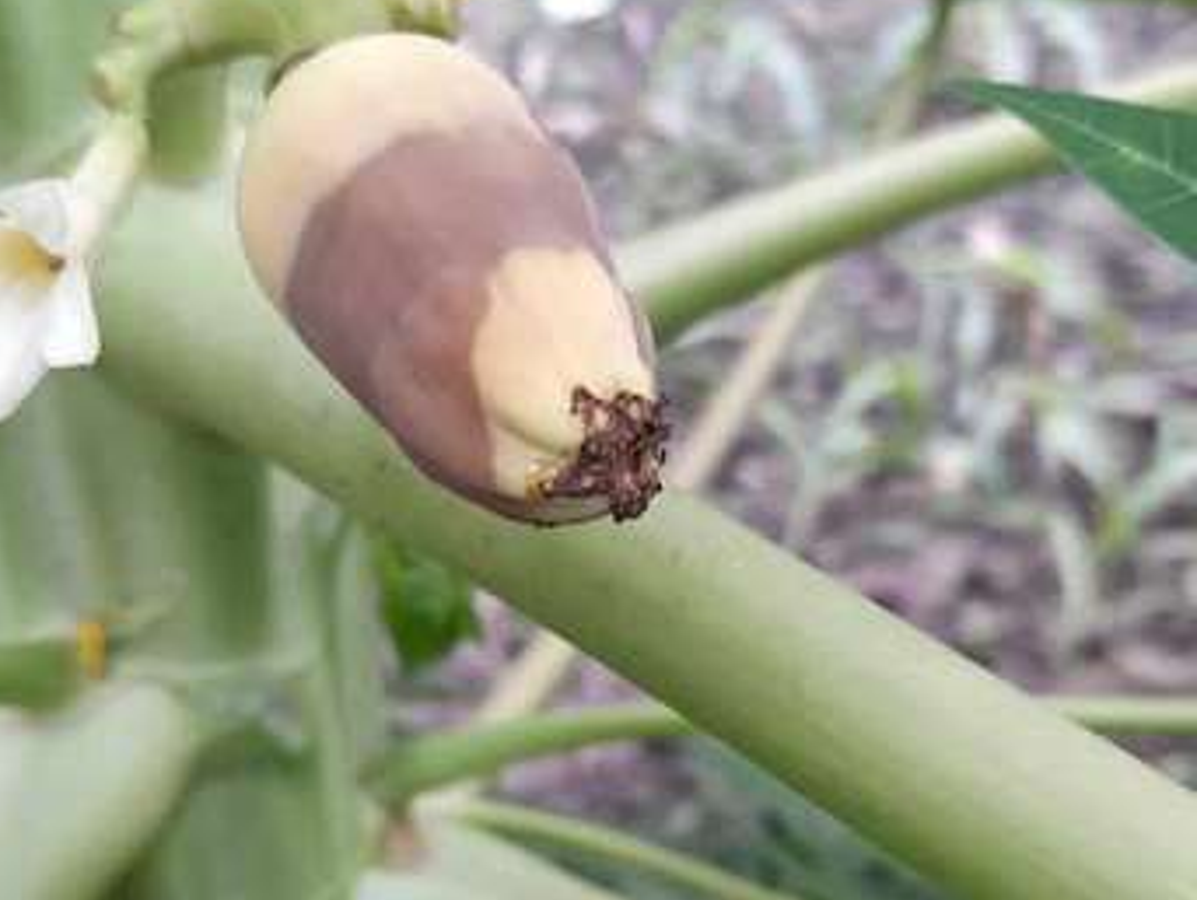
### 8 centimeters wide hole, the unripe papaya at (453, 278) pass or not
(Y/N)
Y

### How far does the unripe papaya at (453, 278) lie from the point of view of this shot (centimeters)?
It's about 42.8 centimeters away.

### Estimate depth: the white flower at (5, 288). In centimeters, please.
44.6 centimeters or so.

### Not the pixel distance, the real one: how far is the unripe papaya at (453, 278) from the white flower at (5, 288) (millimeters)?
I'd say 55 millimeters.

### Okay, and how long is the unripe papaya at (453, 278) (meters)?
Approximately 0.063 meters.

